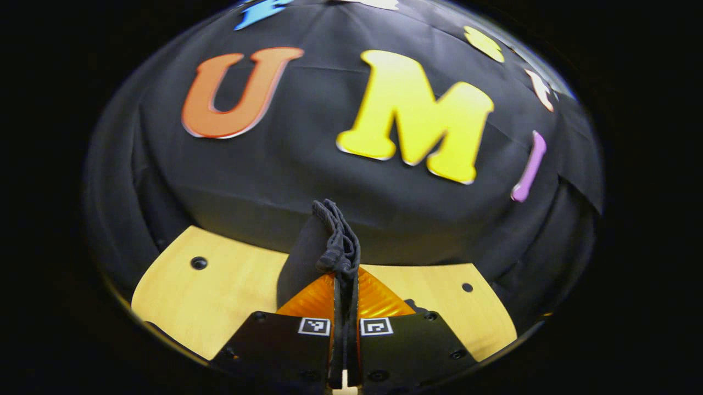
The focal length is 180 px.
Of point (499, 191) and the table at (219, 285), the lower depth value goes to the table at (219, 285).
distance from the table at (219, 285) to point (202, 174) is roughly 12.5 inches
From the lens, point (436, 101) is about 11.2 inches away.
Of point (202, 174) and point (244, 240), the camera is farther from point (244, 240).
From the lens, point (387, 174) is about 14.1 inches away.
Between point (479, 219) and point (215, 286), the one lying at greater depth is point (479, 219).
